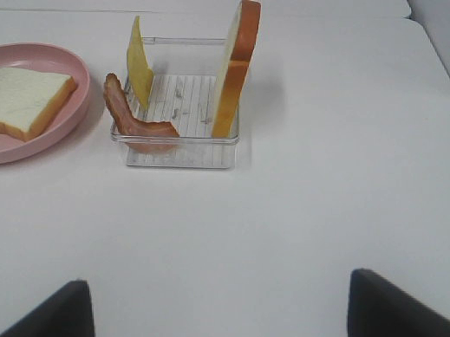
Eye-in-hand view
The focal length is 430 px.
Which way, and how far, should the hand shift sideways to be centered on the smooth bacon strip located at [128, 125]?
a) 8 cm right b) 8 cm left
b
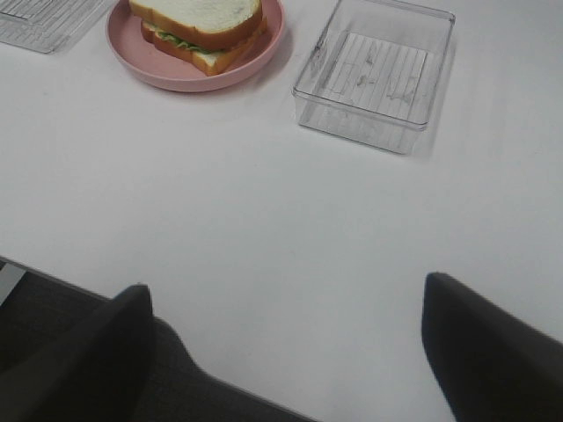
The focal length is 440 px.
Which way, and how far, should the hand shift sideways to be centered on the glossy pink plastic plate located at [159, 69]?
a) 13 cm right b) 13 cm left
b
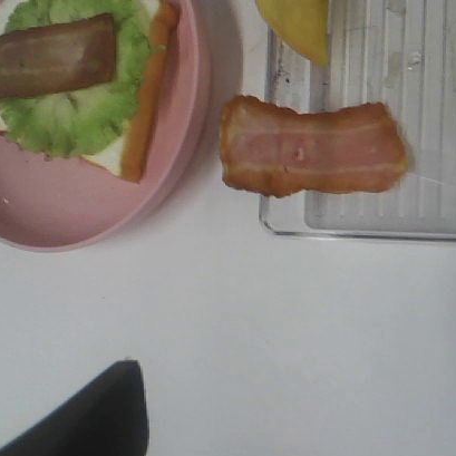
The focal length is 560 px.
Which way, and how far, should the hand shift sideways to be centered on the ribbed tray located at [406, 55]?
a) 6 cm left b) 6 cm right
b
